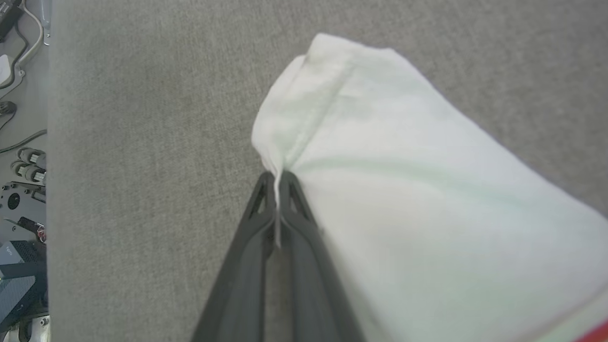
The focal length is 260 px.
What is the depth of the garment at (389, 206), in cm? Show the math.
Actual size ≈ 12.2 cm
Endpoints: (262, 105), (546, 331)
Size in pixels = √((546 - 262)² + (331 - 105)²) = 363 px
Depth = focal length × actual size / size in pixels = 260 × 12.2 / 363 = 8.7 cm
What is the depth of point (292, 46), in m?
0.11
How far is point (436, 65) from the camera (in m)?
0.10
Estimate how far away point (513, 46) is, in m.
0.10
